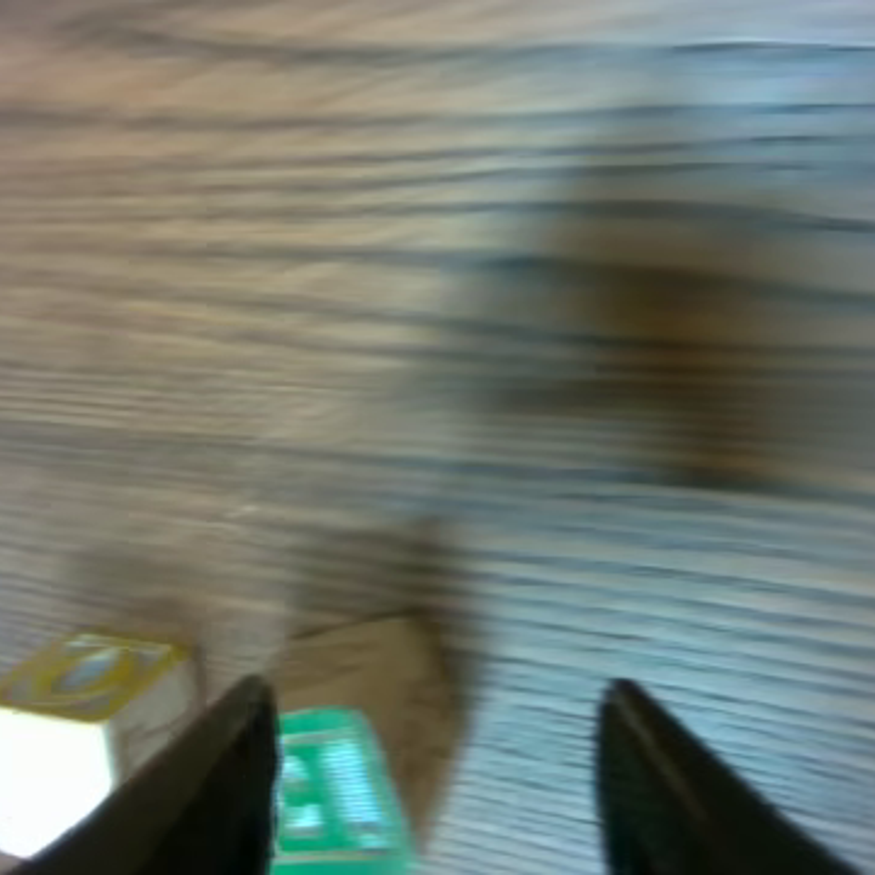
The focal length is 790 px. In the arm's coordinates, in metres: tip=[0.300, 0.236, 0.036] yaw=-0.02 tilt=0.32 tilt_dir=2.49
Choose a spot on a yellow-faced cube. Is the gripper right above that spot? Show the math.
Yellow-faced cube: at (96, 701)
Going straight down, the gripper lands at: (498, 576)
Error right in the image ≈ -0.070 m
Error up in the image ≈ -0.024 m
Image right, in the arm's axes = (cos(yaw), sin(yaw)) = (cos(-0.02), sin(-0.02)) = (1.000, -0.020)
Image up, in the arm's axes = (-sin(yaw), cos(yaw)) = (0.020, 1.000)
Move = error right × image right + error up × image up = -0.070 × (1.000, -0.020) + (-0.024) × (0.020, 1.000) = (-0.070, -0.023) m
Goal = tip + move = (0.300, 0.236) + (-0.070, -0.023) = (0.230, 0.213) m
Length of the move = √((-0.070)² + (-0.023)²) = 0.074 m
Lined up (within 0.02 m)? 0.074 ≥ 0.02, so no
